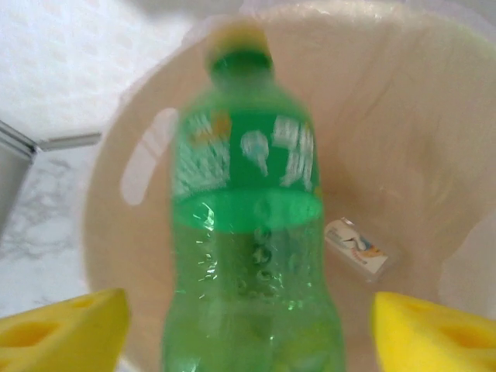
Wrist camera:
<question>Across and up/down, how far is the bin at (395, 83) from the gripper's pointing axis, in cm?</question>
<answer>11.2 cm to the right, 4.8 cm up</answer>
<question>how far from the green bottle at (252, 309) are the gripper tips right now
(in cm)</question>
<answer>around 0.5 cm</answer>
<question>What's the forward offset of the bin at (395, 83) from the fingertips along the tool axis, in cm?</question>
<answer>around 17.8 cm</answer>
